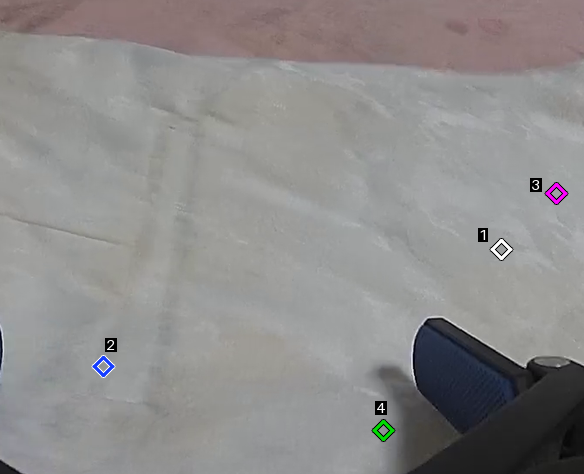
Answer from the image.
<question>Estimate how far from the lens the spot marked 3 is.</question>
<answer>210 mm.</answer>
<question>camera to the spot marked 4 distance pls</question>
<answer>149 mm.</answer>
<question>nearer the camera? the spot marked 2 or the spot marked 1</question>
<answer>The spot marked 2.</answer>
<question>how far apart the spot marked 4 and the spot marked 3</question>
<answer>110 mm.</answer>
